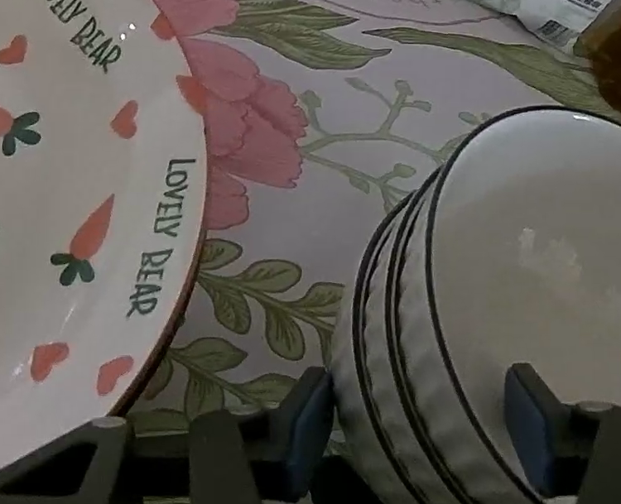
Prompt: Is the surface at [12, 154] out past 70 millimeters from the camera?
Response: Yes

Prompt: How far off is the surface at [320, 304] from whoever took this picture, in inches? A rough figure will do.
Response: Roughly 8 inches.

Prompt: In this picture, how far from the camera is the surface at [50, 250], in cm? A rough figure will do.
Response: It's roughly 16 centimeters from the lens.

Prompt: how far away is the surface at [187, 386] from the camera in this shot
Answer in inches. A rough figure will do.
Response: About 7 inches from the camera.

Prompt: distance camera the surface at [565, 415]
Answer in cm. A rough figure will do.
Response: About 11 centimeters.

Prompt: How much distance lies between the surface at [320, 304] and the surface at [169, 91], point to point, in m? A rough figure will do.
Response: ~0.09 meters

